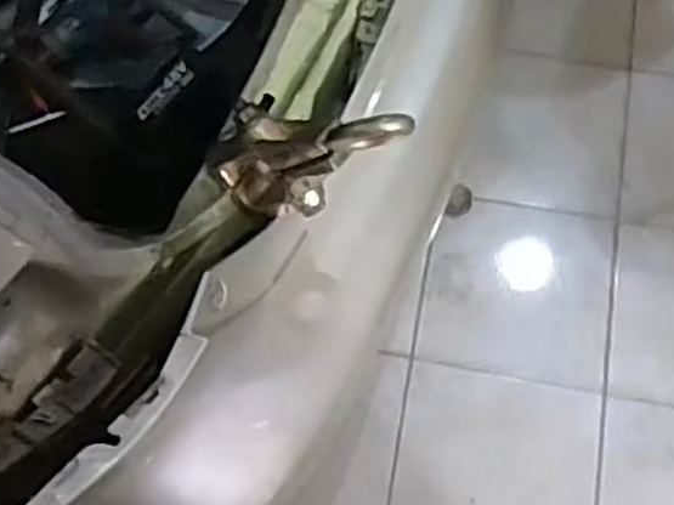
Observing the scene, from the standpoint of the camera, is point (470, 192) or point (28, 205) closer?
point (28, 205)

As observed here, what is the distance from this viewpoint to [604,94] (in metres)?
1.789

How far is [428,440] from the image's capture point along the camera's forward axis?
146.8 cm

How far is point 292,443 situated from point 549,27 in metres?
1.294

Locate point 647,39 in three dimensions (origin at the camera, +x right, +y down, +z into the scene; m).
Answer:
(0.635, -0.436, 1.847)

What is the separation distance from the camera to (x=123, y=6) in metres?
1.145

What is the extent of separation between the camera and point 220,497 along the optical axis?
29.15 inches

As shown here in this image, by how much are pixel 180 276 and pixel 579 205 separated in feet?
3.479

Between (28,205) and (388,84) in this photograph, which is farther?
(388,84)

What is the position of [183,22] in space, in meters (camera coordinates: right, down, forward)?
(-0.199, -0.300, 1.161)

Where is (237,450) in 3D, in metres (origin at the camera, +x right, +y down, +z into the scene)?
(-0.084, 0.168, 0.754)

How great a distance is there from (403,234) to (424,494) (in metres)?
0.657

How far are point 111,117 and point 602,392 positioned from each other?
916 mm

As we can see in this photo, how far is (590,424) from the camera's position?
1470mm

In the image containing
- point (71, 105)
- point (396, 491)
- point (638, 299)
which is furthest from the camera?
point (638, 299)

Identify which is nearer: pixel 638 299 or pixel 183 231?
pixel 183 231

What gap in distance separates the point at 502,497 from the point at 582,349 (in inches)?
11.42

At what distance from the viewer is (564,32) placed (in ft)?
6.012

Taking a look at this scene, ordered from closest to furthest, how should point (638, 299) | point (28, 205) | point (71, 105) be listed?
point (28, 205) < point (71, 105) < point (638, 299)

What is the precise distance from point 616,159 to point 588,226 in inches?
6.44

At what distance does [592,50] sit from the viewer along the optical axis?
1823mm

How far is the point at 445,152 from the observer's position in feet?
3.293

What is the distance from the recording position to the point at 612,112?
176.9 centimetres
